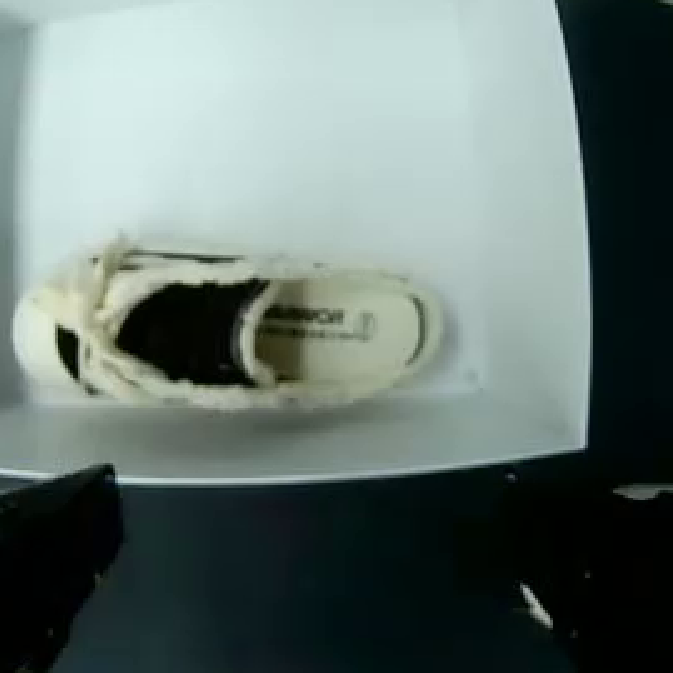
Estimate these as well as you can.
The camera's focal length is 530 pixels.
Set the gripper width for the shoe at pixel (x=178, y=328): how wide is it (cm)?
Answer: 7.1
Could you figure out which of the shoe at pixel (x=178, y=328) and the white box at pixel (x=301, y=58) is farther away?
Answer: white box
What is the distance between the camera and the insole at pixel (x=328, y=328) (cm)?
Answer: 31.3
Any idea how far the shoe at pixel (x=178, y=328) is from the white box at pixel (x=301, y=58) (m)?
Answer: 0.200
